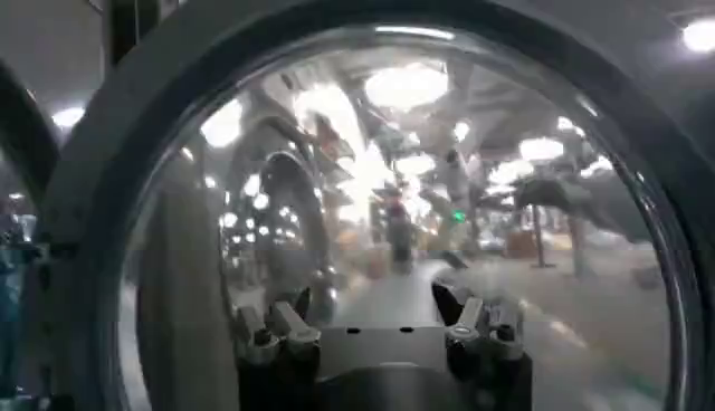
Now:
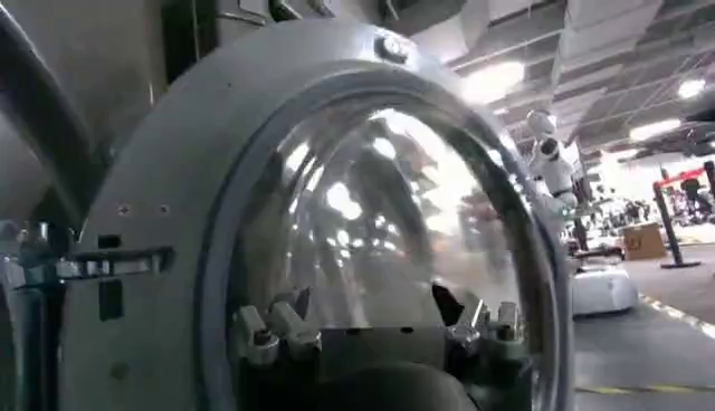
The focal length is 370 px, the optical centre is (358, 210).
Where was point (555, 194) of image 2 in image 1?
[454, 200]
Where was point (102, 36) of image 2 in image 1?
[72, 73]
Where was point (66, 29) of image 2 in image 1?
[47, 71]
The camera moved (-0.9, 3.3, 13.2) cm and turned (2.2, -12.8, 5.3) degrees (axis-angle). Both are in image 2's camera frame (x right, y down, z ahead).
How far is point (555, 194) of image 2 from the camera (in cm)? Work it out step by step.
In image 1: (454, 200)
Lens distortion: small
Without the rotation = (454, 200) rotated by (-2.2, 12.8, -5.3) degrees = (548, 200)
Disparity in x = 548 − 555 = -7 px, too small to triangulate
Depth by eye ≈ 275.9 cm
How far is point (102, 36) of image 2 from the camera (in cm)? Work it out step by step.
In image 1: (72, 73)
Lens distortion: small
Without the rotation = (72, 73) rotated by (-2.2, 12.8, -5.3) degrees = (180, 125)
Disparity in y = 125 − 36 = 89 px
Pixels from centre = 125 − 210 = -85 px
Depth = (focal length × move down − pixels from centre × move ahead) / disparity = (370 × 3.3 − (-85) × 13.2) / 89 = (1221 − (-1122)) / 89 = 2343 / 89 = 26.3 cm
